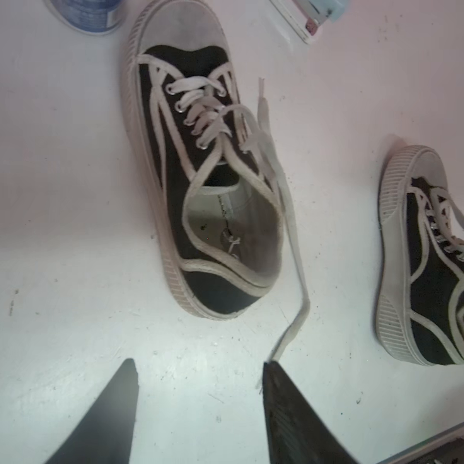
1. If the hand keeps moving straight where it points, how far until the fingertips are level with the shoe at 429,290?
Around 0.153 meters to go.
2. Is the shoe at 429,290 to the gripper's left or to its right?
From what I can see, right.
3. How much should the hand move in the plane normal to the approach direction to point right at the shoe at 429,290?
Move the gripper 0.245 meters right and 0.090 meters down.
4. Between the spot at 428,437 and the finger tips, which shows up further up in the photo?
The finger tips are further up in the photo.
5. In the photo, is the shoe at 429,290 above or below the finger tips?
In the photo, the shoe at 429,290 is above the finger tips.
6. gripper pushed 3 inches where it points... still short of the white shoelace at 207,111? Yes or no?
Yes
